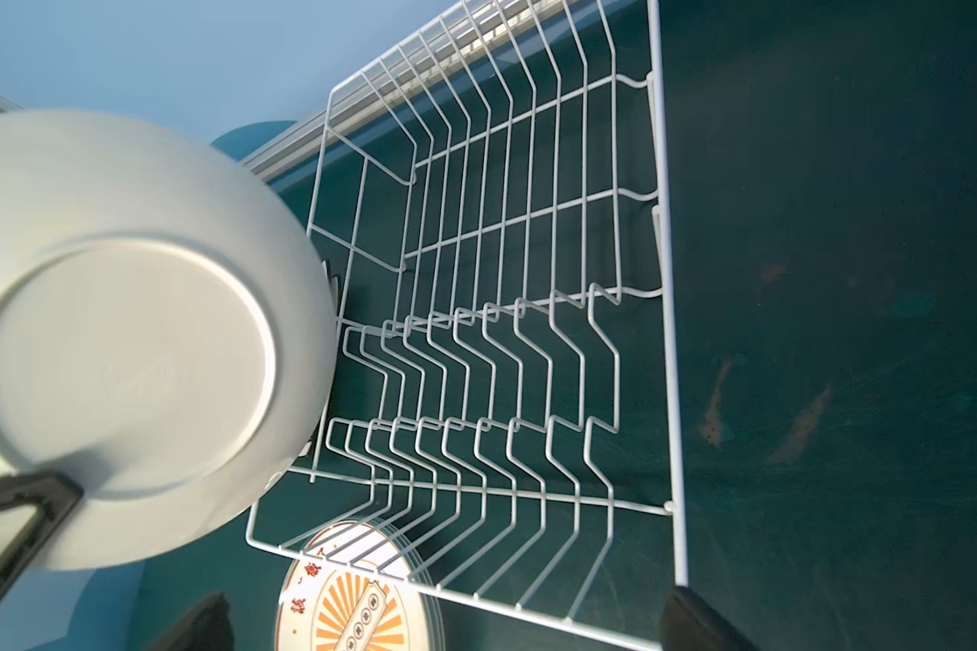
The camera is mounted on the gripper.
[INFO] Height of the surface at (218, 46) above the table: 7 inches.
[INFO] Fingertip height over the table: 10 inches.
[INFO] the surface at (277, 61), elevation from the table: 5 inches.
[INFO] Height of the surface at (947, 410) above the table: 0 inches.
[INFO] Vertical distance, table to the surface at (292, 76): 5 inches.
